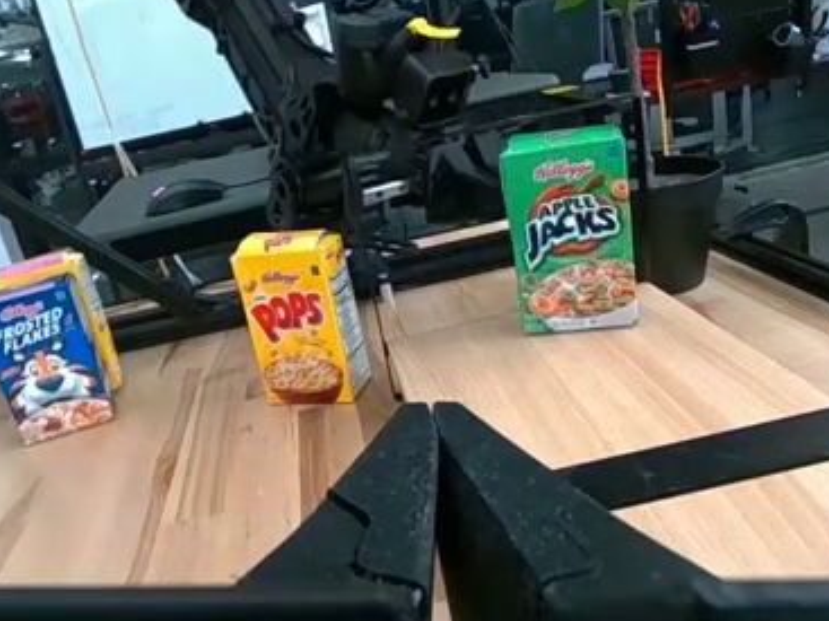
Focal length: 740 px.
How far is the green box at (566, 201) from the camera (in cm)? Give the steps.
True size ≈ 12.6 cm
Edges: (560, 132), (578, 328)
Apparent size = √((578 - 560)² + (328 - 132)²) = 197 px
Depth = focal length × true size / apparent size = 740 × 12.6 / 197 = 47.3 cm
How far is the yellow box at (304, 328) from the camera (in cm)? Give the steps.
True size ≈ 13.1 cm
Edges: (282, 234), (322, 403)
Apparent size = √((322 - 282)² + (403 - 234)²) = 174 px
Depth = focal length × true size / apparent size = 740 × 13.1 / 174 = 55.7 cm
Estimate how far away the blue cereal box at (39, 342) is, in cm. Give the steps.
True size ≈ 11.9 cm
Edges: (20, 289), (72, 429)
Apparent size = √((72 - 20)² + (429 - 289)²) = 149 px
Depth = focal length × true size / apparent size = 740 × 11.9 / 149 = 59.1 cm
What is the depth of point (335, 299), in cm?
52.9
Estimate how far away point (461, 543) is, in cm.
8.4
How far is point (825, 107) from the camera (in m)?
4.559
